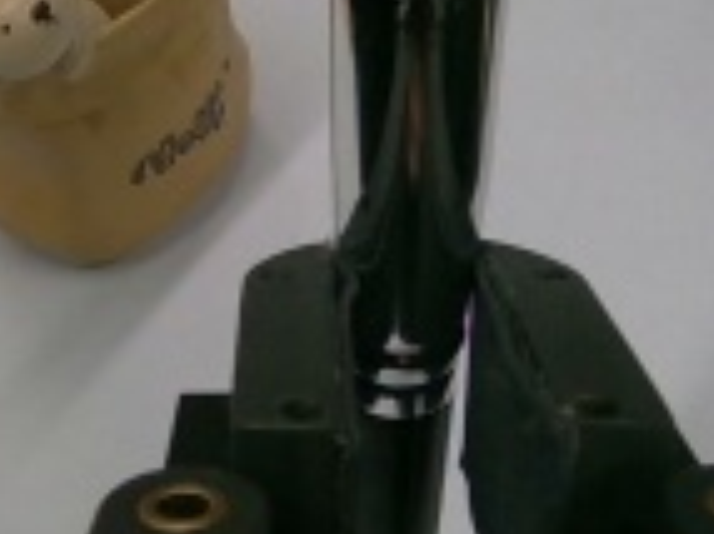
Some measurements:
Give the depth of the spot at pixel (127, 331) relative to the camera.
Depth: 28.2 centimetres.

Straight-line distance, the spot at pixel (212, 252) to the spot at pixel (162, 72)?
I get 6.0 centimetres.

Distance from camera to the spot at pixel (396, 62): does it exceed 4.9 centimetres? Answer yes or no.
yes

